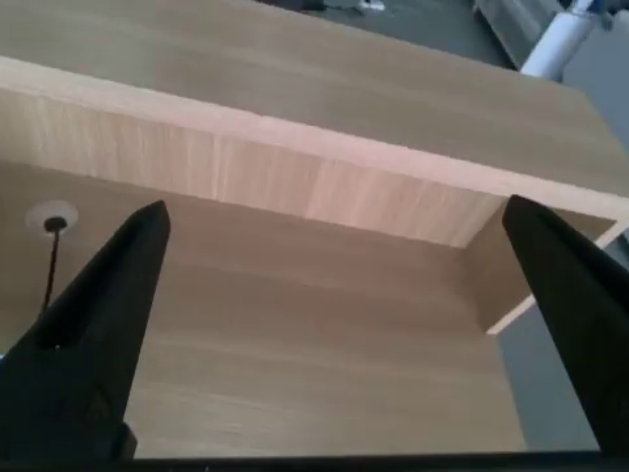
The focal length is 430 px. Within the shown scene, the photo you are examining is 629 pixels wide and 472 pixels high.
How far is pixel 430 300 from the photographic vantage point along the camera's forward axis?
0.544 metres

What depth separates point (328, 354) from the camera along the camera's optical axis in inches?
18.59

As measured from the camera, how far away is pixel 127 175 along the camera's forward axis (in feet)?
1.698

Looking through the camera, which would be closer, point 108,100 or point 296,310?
point 108,100

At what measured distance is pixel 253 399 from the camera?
420 millimetres

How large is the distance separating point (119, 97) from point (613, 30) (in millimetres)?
2717

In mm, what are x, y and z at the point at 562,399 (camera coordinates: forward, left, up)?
(1402, -806, -530)

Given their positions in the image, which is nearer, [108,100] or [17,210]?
[108,100]

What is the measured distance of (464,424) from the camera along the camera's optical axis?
18.46 inches

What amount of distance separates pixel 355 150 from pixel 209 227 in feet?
0.900

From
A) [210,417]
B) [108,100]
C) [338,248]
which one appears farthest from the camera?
[338,248]

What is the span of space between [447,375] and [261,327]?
22.2 cm

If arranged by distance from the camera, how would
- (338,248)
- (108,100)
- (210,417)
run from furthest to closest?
(338,248)
(210,417)
(108,100)

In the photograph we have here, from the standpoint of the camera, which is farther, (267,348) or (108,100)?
(267,348)

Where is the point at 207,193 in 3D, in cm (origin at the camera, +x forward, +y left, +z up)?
(53.1, 13.4, 5.3)

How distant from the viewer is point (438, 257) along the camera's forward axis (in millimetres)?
588

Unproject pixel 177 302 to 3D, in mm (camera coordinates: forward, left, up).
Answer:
(446, 144, -70)

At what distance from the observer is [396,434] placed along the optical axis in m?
0.444

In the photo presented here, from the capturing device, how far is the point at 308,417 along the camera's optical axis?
43.2 centimetres

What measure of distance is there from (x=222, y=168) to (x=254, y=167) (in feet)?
0.129

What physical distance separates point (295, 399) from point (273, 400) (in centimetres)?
2.4

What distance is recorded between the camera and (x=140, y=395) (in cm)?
38.9

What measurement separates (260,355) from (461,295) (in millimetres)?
280
